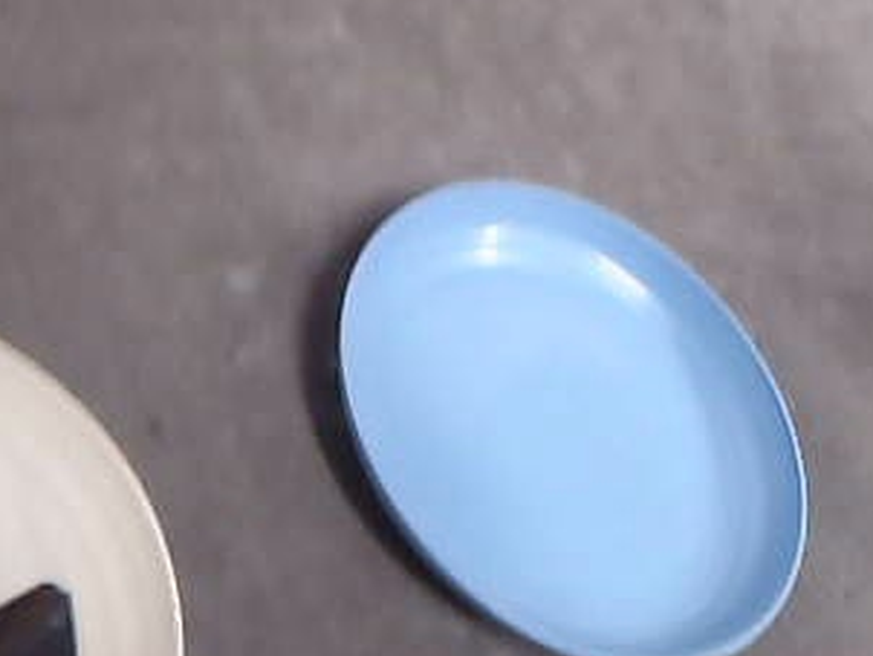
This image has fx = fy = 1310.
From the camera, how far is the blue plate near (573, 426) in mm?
496 mm

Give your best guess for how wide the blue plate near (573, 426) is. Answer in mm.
198 mm

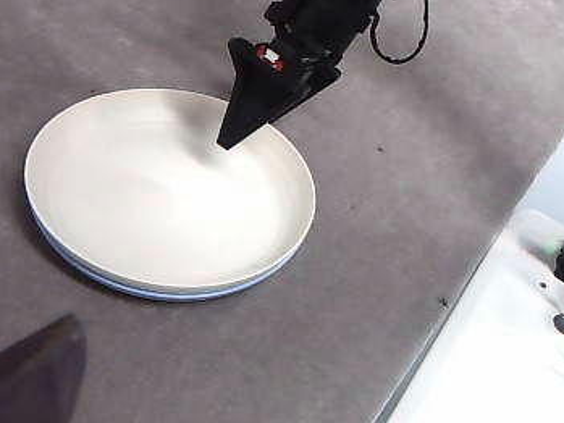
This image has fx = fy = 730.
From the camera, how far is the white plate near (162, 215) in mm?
530 mm

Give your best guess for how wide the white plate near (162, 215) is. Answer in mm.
201 mm

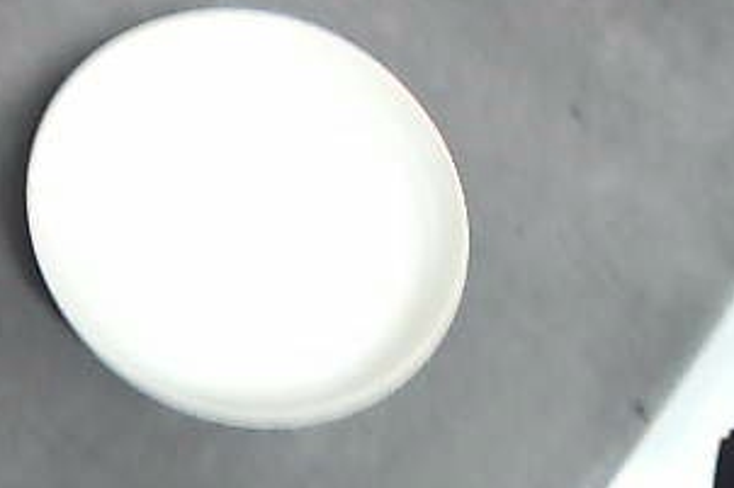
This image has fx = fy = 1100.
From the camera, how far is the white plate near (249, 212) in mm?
519 mm

